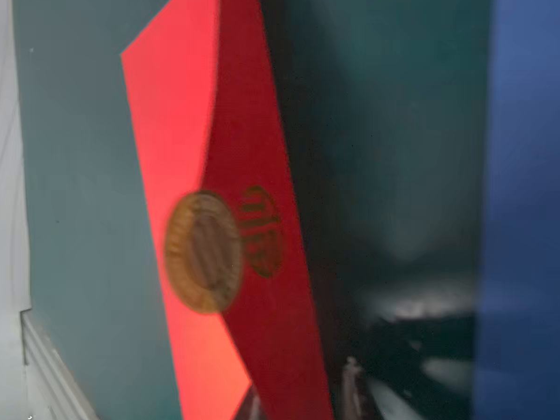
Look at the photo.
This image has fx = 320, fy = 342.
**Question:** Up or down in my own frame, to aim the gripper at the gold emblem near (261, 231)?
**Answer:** up

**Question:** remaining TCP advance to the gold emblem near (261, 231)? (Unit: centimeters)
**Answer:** 1.1 cm

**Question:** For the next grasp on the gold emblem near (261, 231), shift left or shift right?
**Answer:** left

